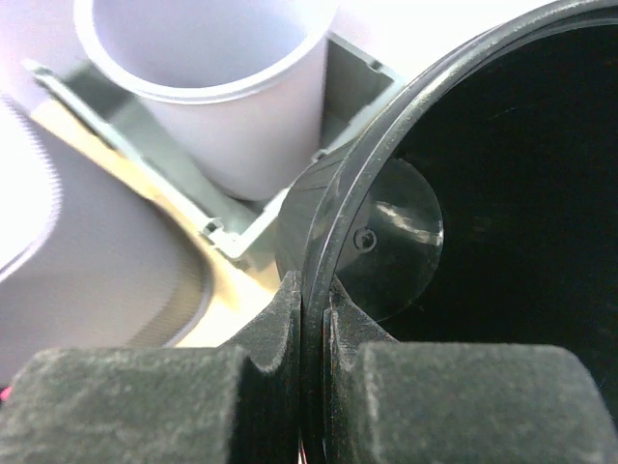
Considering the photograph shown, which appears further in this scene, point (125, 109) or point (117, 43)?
point (125, 109)

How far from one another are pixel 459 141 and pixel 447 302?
9.9 centimetres

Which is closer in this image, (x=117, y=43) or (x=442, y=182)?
(x=442, y=182)

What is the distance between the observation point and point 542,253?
208 mm

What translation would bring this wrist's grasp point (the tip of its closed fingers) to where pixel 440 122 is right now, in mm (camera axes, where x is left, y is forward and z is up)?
(-66, 45, 75)

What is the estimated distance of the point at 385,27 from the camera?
2.244ft

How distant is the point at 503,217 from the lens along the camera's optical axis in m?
0.221

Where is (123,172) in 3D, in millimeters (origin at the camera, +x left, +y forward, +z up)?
(316, 620, 106)

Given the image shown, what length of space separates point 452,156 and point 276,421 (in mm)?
196

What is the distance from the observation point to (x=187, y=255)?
49.3 cm

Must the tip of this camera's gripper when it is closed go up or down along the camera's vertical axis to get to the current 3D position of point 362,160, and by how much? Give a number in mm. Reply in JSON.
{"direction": "up", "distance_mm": 36}

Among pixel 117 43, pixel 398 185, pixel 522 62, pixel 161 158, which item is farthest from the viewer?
pixel 161 158

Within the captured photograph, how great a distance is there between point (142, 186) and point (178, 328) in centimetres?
24.8

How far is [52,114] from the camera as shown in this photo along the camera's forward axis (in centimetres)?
66.4

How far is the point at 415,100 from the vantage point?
9.9 centimetres

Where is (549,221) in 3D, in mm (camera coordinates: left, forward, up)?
(-127, 203, 8)

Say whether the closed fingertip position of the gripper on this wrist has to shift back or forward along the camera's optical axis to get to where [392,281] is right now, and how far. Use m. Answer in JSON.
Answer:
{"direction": "forward", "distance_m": 0.097}

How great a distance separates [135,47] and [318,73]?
0.681 ft

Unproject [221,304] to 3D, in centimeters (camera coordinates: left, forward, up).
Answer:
(13.4, 54.3, -9.7)

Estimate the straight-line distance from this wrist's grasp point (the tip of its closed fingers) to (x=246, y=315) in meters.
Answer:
0.410

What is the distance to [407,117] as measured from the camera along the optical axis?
0.098 m

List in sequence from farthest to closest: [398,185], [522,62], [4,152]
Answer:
[4,152], [398,185], [522,62]

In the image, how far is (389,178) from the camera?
0.760ft

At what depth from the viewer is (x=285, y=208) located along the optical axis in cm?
37.6

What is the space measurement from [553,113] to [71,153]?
375mm

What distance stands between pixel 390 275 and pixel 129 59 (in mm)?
360
